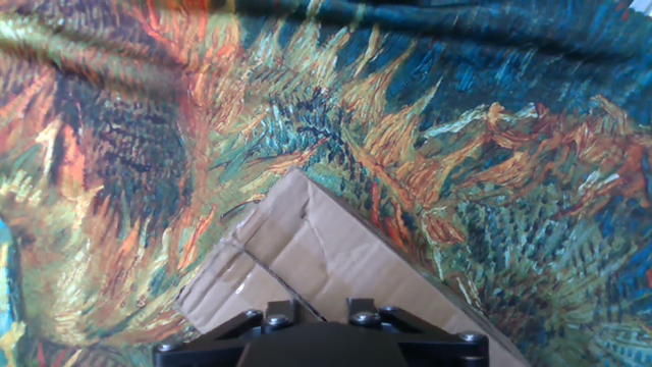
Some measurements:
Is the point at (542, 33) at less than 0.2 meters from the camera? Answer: no
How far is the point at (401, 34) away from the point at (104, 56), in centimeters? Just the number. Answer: 27.8
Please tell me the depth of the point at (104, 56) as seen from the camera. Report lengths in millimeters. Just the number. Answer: 436
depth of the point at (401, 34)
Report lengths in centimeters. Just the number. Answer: 40.6
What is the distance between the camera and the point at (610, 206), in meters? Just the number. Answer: 0.385
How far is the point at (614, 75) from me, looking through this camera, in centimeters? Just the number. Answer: 39.2
